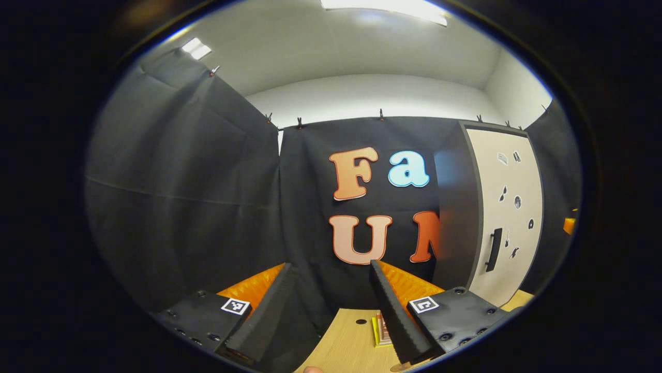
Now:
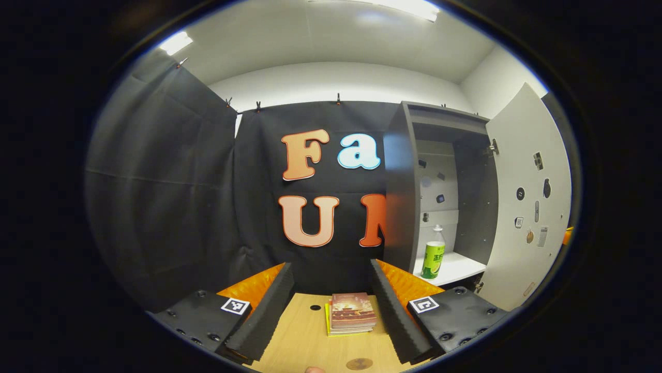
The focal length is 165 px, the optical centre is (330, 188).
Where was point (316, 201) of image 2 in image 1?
[369, 220]
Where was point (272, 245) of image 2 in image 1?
[320, 263]
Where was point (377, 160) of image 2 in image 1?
[426, 178]
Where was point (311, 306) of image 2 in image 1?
[357, 321]
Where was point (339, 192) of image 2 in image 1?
[391, 211]
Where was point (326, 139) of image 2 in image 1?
[374, 157]
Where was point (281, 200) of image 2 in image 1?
[332, 219]
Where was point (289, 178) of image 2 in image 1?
[340, 198]
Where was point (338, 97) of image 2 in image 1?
[381, 113]
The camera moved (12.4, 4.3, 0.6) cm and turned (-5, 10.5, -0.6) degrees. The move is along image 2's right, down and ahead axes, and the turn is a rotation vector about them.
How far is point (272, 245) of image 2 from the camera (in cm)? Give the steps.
In image 1: (320, 263)
Lens distortion: too large to triangulate
Estimated depth ≈ 92.3 cm
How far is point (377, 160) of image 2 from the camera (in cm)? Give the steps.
In image 1: (426, 178)
Lens distortion: too large to triangulate
Estimated depth ≈ 92.3 cm
